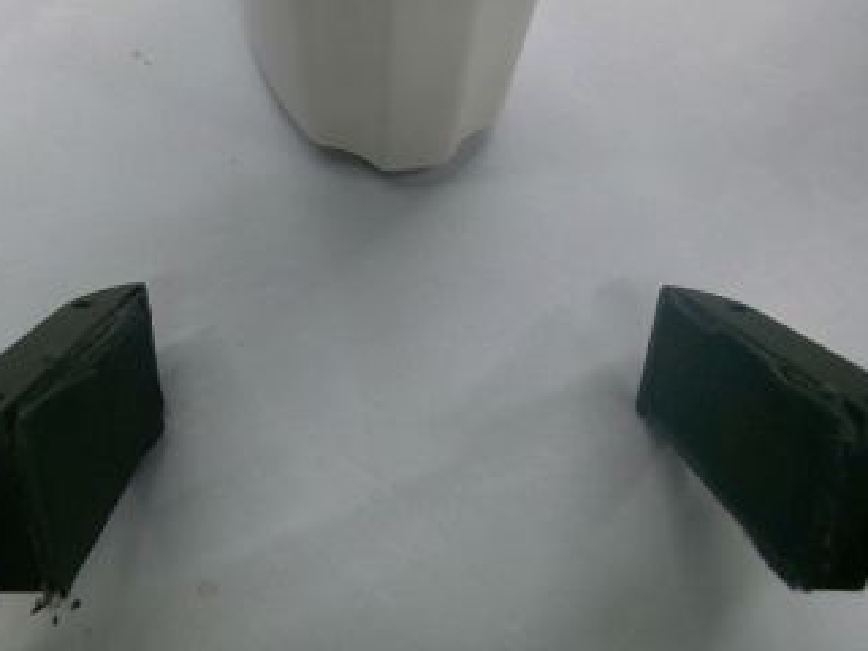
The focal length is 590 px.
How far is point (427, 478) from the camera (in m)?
0.097
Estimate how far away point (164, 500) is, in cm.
9.5
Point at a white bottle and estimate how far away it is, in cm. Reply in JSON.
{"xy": [389, 71], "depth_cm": 9.6}
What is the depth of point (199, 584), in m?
0.090
